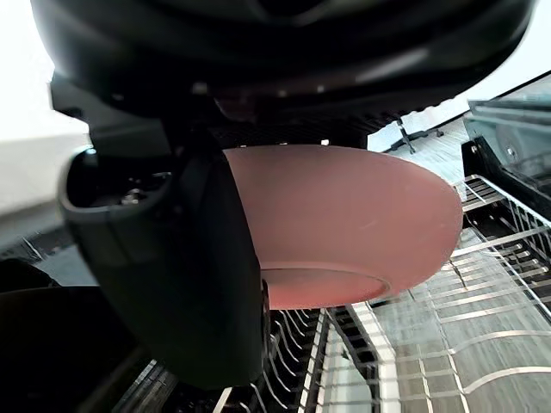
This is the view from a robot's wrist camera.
- distance from camera to the cup at (344, 224): 0.089 m
- distance camera to the spot at (429, 95): 0.048 m
- closer to viewer the spot at (439, 216) vs the spot at (244, 268): the spot at (244, 268)
